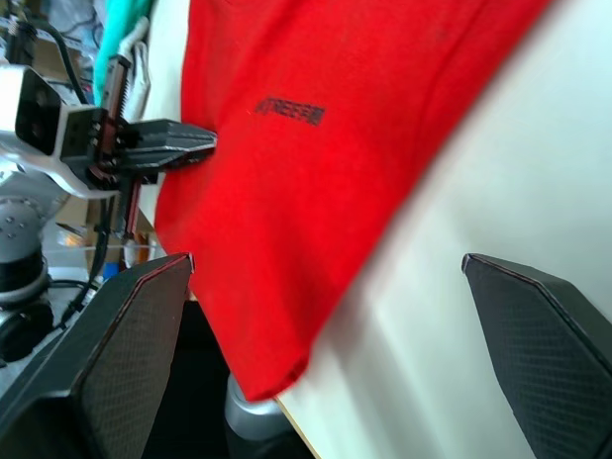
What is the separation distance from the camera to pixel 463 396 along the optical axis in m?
0.10

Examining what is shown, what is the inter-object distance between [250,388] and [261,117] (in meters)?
0.12

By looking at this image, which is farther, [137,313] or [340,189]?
[340,189]

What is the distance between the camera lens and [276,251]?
164mm

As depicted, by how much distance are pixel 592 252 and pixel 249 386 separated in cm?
13.8

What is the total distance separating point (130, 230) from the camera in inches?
10.41

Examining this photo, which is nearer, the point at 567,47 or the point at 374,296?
the point at 567,47

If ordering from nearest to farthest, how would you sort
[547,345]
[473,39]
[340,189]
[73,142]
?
1. [547,345]
2. [473,39]
3. [340,189]
4. [73,142]

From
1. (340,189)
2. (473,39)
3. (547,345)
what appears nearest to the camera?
(547,345)

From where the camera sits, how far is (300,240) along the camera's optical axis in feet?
0.50

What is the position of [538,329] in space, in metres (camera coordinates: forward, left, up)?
(0.070, -0.042, -0.018)

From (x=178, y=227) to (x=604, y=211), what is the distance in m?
0.23

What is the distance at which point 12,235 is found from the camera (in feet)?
1.01

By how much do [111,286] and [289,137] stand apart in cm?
10.8

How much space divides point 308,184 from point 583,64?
0.305 feet

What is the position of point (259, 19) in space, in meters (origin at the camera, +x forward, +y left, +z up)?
(0.192, 0.023, 0.105)

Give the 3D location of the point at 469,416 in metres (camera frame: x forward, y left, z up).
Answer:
(0.097, -0.041, -0.047)

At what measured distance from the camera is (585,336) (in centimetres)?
6.1

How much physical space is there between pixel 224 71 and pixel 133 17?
31.5 centimetres

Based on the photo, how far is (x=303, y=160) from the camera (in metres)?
0.15

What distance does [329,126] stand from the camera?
145 mm

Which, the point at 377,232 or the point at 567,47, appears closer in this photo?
the point at 567,47

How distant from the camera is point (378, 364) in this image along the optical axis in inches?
4.98
